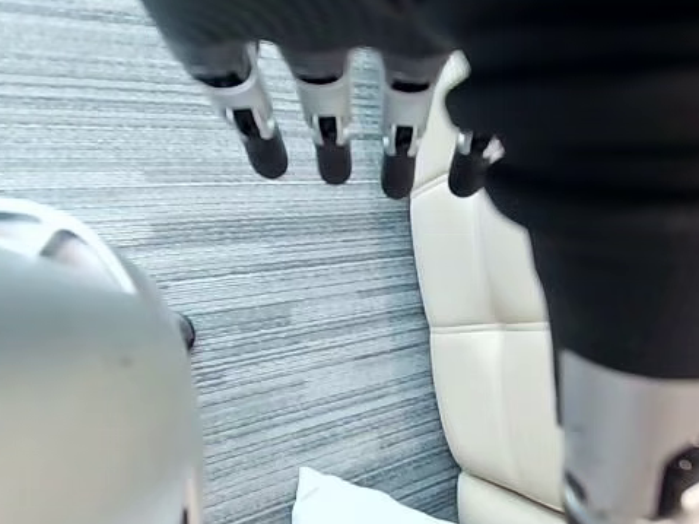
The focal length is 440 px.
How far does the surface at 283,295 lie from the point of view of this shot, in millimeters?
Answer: about 592mm
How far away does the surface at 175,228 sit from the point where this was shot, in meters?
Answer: about 0.557m
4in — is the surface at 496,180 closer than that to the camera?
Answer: yes
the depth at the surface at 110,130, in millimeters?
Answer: about 545mm
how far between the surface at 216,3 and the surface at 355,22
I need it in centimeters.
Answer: about 2.1cm
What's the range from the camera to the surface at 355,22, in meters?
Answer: about 0.064m
